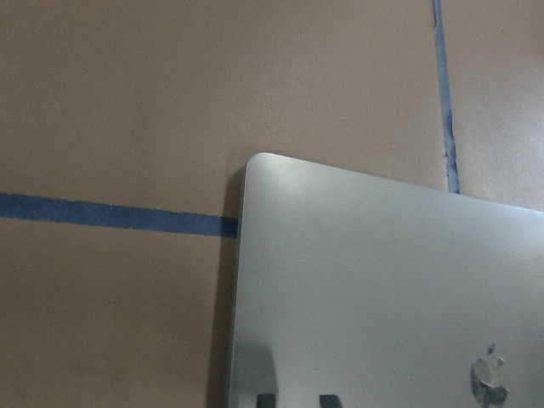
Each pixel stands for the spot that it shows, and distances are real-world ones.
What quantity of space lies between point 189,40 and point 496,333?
0.246m

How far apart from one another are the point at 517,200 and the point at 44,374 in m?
0.305

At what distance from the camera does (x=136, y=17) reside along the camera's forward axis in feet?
0.636

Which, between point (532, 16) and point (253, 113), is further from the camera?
point (532, 16)

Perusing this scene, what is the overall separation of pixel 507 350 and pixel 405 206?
112 millimetres

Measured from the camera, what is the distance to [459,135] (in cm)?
27.4

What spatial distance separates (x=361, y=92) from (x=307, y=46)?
0.044 m

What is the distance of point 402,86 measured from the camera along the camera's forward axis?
0.856ft

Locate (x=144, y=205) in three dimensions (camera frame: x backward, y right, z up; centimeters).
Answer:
(-17.7, -5.7, 0.0)

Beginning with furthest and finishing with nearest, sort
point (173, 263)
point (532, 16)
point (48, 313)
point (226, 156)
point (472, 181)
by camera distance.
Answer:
point (532, 16) > point (472, 181) > point (226, 156) > point (173, 263) > point (48, 313)

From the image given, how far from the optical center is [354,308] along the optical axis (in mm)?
203

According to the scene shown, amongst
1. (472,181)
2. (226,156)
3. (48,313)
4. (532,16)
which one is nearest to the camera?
(48,313)

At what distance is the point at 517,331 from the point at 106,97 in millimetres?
273

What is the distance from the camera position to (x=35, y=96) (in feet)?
0.551

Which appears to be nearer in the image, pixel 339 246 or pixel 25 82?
pixel 25 82

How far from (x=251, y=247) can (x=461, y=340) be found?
0.459 ft

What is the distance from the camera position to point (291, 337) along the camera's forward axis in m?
0.186

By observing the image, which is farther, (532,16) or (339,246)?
(532,16)

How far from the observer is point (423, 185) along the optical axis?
0.251m

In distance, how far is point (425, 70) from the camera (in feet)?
0.895

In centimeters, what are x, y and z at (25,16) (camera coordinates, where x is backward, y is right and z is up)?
(-17.3, -10.8, 8.3)

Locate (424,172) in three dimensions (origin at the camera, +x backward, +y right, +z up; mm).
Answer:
(-253, 97, 22)

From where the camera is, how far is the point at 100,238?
167 millimetres
